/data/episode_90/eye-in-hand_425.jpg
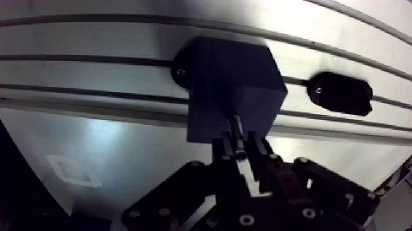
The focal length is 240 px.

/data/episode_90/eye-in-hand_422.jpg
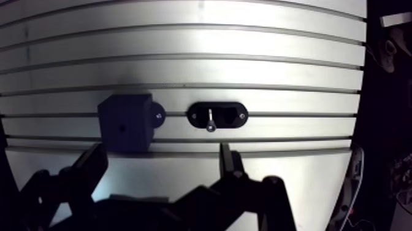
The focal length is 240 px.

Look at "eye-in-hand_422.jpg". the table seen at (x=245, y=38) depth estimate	36.7 cm
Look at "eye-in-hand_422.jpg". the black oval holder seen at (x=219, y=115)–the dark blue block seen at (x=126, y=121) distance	14.6 cm
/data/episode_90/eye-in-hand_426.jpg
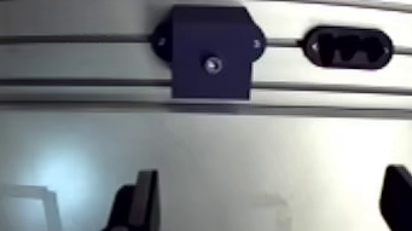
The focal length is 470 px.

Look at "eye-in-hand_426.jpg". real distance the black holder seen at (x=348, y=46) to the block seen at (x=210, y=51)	15.0 cm
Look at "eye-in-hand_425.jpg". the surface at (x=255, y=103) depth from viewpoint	18.7 cm
